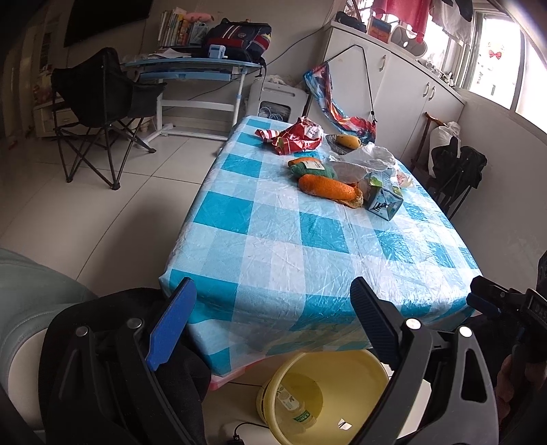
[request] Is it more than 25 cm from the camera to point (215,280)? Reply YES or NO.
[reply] NO
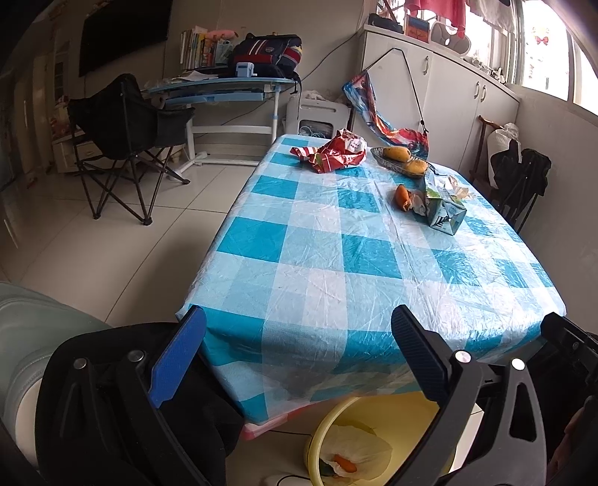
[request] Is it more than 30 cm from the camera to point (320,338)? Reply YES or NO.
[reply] NO
